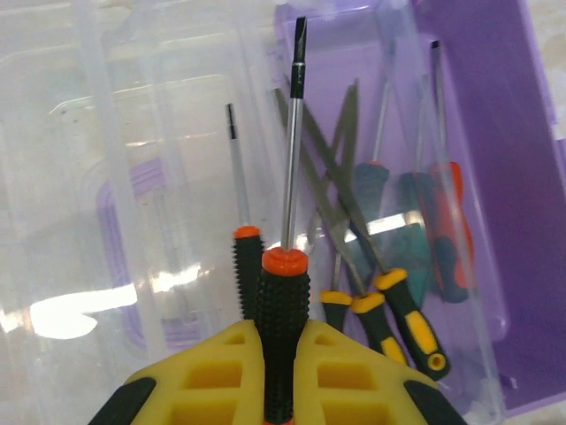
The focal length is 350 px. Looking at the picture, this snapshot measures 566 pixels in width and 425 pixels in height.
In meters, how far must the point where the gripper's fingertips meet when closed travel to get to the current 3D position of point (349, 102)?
0.140

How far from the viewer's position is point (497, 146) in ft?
0.801

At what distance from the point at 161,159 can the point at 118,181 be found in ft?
0.109

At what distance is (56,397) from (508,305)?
33.6 cm

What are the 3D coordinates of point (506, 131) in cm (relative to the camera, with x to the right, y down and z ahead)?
(15.5, -5.7, 23.3)

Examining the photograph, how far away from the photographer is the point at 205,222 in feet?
0.817

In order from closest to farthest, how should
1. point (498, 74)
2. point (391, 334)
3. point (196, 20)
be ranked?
point (391, 334), point (498, 74), point (196, 20)

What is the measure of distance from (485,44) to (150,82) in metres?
0.233

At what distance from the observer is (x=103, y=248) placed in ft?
0.787

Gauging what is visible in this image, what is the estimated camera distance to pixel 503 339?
0.880 feet

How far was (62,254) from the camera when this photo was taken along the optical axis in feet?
0.776

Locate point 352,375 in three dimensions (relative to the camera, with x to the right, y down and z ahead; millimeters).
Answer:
(16, 33, 71)

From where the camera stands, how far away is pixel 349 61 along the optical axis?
10.53 inches

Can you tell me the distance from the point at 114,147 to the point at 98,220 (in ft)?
0.172

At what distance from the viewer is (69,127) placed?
24.0 centimetres

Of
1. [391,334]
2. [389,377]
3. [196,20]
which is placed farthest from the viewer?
[196,20]

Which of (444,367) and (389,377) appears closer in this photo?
(389,377)

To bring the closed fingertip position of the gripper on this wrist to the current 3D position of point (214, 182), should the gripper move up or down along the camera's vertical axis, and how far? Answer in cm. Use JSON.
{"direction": "up", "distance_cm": 5.8}

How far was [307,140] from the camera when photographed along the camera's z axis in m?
0.182

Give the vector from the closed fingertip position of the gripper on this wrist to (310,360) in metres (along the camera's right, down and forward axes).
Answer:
(0.006, -0.005, -0.023)

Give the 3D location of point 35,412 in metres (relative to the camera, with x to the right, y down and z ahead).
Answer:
(-0.162, 0.132, 0.231)

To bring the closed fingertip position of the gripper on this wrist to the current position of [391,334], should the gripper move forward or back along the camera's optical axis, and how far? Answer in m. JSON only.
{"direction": "forward", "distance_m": 0.080}

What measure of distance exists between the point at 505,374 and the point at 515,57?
204mm

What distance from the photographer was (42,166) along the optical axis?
0.237 m

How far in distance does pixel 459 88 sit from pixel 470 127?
0.106 ft

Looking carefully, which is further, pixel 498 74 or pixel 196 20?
pixel 196 20

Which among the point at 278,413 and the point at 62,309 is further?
the point at 62,309
